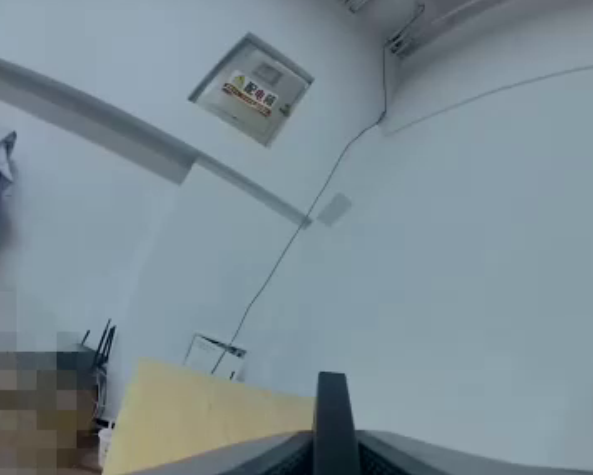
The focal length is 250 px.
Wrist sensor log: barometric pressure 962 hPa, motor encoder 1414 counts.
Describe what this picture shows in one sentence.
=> A tilted wrist-camera view shows a pale wall with a labelled electrical box, a dark cable running down it, a pale yellow surface below and part of a dark gripper at the bottom edge.
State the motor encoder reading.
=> The motor encoder reads 1414 counts.
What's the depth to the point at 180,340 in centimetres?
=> About 109.4 cm
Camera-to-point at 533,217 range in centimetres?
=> About 50.9 cm
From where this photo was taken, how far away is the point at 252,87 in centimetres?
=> About 130.9 cm
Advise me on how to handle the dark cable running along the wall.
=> Avoid pulling or snagging it.
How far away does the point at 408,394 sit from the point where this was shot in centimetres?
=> About 52.7 cm
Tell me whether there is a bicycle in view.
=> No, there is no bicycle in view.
